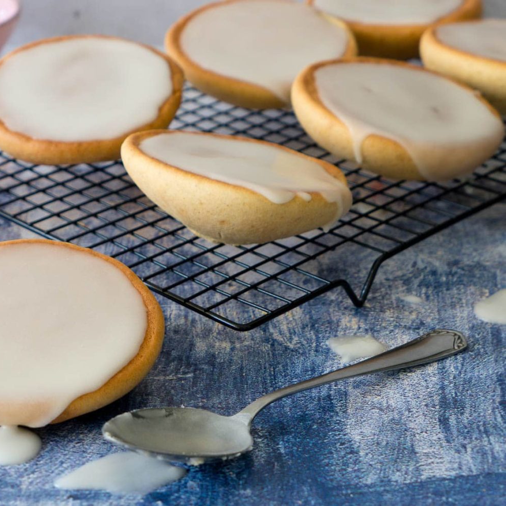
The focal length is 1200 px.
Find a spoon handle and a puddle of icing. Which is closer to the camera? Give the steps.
Spoon handle: pixel (374, 364), depth ≈ 43.9 cm
Puddle of icing: pixel (122, 474), depth ≈ 39.7 cm
Compare the depths: 39.7 < 43.9
Closer to the camera: puddle of icing
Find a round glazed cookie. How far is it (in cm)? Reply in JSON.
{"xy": [31, 332], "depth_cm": 42.1}
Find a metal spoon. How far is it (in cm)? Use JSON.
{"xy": [235, 430], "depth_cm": 41.0}
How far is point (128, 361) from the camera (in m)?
0.420
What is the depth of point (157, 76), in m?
0.602
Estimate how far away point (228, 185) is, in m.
0.468
